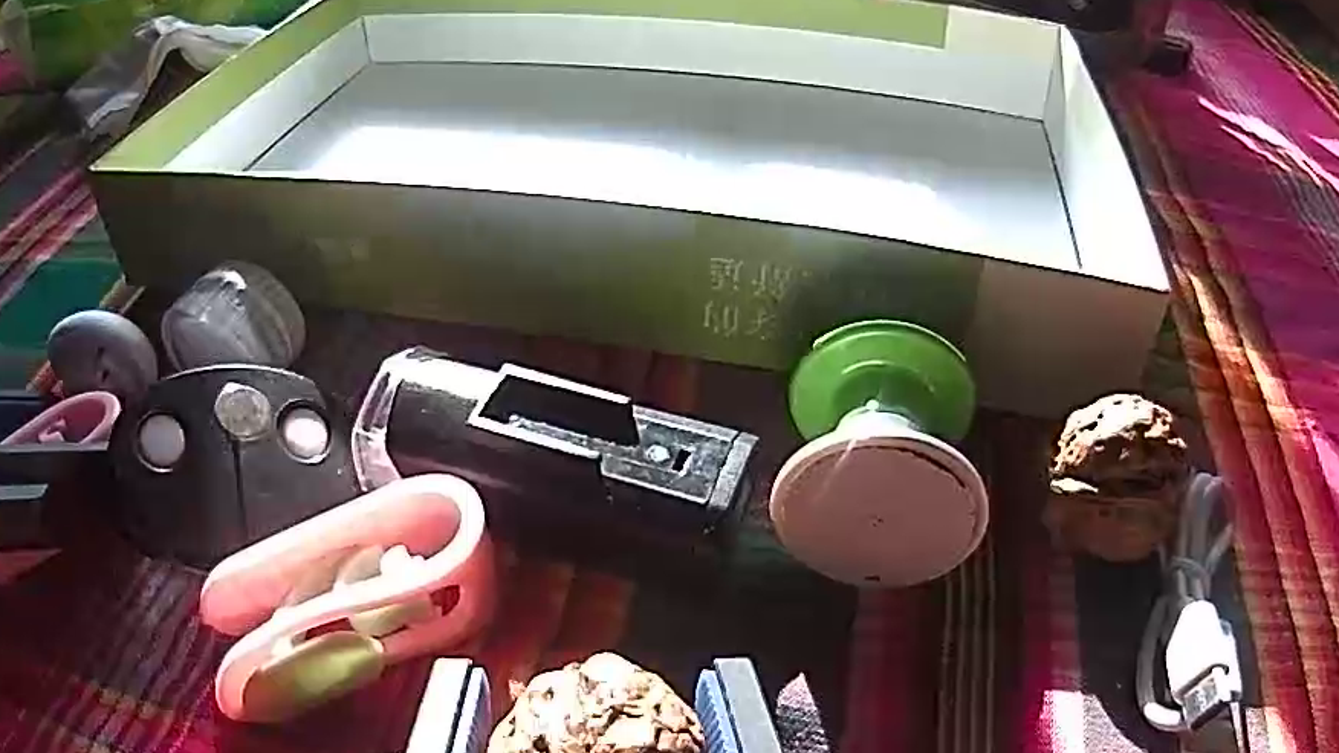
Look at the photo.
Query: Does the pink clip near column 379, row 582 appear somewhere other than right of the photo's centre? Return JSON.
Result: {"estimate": "yes"}
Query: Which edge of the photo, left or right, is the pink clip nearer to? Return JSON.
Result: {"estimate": "left"}
